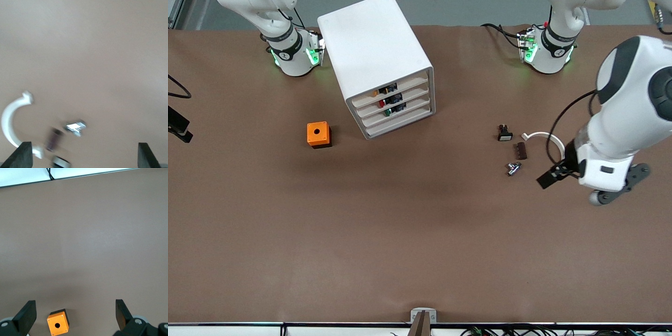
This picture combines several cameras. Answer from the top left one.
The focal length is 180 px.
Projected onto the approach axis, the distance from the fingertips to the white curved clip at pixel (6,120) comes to 36 centimetres.
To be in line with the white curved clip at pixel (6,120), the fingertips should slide 26 centimetres left.
